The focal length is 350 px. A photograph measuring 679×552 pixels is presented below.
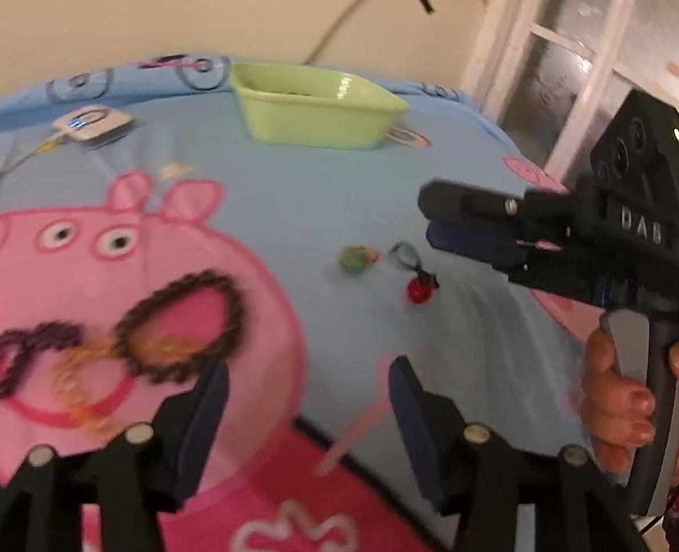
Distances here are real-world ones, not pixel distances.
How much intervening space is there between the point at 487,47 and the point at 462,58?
0.200 feet

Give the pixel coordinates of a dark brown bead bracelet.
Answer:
[182,324]

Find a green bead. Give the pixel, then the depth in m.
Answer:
[355,259], 0.208 m

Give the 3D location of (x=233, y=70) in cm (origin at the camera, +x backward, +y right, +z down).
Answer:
(-33.3, -11.1, -22.9)

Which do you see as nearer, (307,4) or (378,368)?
(378,368)

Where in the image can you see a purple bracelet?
(21,358)

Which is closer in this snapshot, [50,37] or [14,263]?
[14,263]

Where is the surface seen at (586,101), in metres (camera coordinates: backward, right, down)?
(-0.456, 0.443, -0.306)

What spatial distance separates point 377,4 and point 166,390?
1.938 feet

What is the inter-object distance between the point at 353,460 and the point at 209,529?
63 mm

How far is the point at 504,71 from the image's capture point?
604 mm

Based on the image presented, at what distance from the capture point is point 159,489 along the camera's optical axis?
0.189 ft

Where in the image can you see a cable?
[12, 165]

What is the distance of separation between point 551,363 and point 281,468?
0.582 feet

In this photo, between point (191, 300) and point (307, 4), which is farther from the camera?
point (307, 4)

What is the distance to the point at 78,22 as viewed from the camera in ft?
0.818

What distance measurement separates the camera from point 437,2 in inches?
19.00

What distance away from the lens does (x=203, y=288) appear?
0.171m

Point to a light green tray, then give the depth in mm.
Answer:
[314,111], 289 mm

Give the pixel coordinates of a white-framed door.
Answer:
(590,33)

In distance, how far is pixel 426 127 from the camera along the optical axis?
0.467 meters

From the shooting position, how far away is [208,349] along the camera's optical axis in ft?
0.480

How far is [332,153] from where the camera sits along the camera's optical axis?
1.061ft
